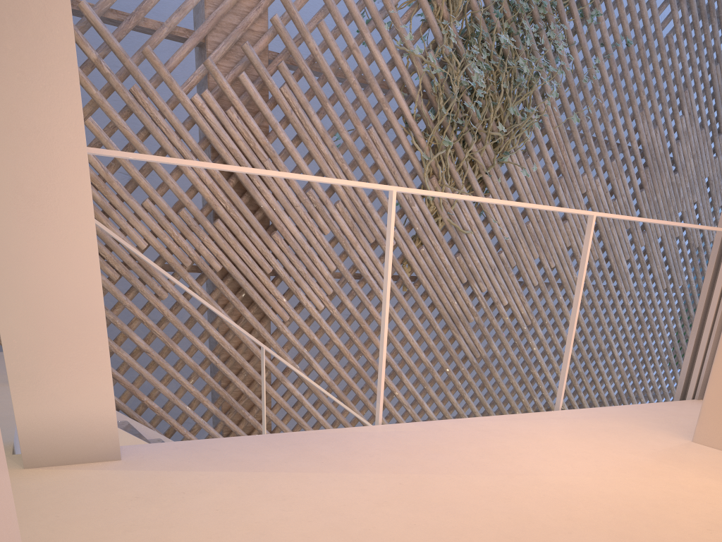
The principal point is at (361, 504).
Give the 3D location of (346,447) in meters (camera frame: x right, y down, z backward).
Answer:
(-0.03, -0.11, -1.16)

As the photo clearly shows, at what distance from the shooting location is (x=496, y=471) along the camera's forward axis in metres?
1.06

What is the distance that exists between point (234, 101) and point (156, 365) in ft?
3.36

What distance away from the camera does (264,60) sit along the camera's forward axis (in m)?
2.24

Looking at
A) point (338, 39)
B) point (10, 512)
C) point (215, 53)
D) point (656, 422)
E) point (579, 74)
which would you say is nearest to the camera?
point (10, 512)

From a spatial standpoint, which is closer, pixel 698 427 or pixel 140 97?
pixel 698 427

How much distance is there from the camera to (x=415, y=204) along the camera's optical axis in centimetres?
272

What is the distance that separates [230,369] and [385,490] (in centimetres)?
185

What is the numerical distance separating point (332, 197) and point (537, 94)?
1502 mm

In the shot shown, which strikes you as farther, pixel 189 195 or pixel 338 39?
pixel 338 39

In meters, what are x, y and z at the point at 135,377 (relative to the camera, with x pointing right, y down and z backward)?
(-1.47, -0.83, -3.77)

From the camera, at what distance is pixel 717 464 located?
3.86ft

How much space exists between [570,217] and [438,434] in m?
2.69

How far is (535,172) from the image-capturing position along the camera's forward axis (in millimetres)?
3043

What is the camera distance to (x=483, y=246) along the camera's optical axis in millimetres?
3023

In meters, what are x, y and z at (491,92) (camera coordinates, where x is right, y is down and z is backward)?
(0.61, -1.94, -2.74)

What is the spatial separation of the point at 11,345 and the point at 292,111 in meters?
1.93

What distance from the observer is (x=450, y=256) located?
2.93m

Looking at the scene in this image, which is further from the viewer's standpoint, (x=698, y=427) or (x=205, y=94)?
(x=205, y=94)

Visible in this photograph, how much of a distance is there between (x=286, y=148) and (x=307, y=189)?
17 cm

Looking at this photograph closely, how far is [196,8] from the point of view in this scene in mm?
2141

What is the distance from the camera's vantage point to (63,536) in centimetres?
73

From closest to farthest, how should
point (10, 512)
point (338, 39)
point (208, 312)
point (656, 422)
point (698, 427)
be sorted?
1. point (10, 512)
2. point (698, 427)
3. point (656, 422)
4. point (208, 312)
5. point (338, 39)
